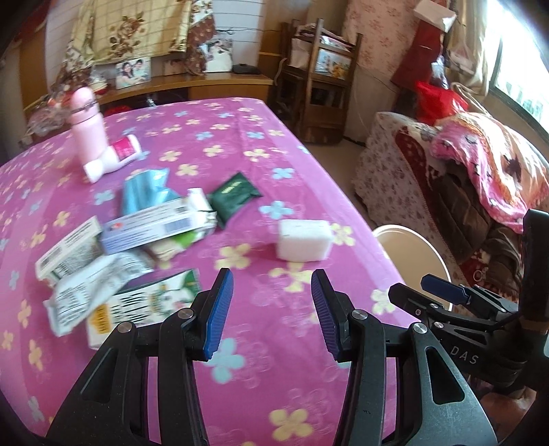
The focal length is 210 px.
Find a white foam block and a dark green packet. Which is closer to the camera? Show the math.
White foam block: at (304, 240), depth ≈ 21.7 cm
Dark green packet: at (235, 197), depth ≈ 26.3 cm
Comparison: 21.7 < 26.3
Closer to the camera: white foam block
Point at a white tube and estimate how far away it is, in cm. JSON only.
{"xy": [115, 158], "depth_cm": 28.1}
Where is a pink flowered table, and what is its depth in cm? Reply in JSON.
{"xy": [261, 165], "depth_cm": 36.2}
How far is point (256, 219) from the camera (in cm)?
27.5
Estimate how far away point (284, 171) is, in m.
0.360
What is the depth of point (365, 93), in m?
1.269
